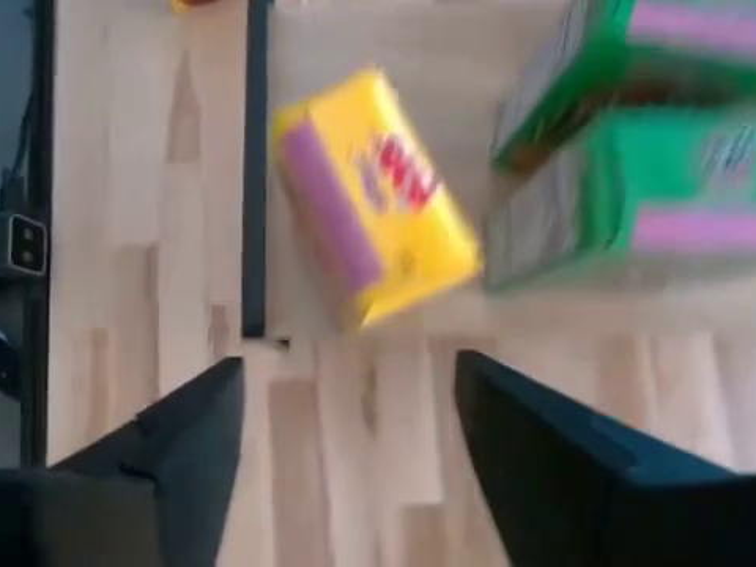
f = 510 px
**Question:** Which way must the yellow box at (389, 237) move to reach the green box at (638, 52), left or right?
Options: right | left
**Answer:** right

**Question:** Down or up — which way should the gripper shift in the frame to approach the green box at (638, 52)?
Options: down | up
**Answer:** up

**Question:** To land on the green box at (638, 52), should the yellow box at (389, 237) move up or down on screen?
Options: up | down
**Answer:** up

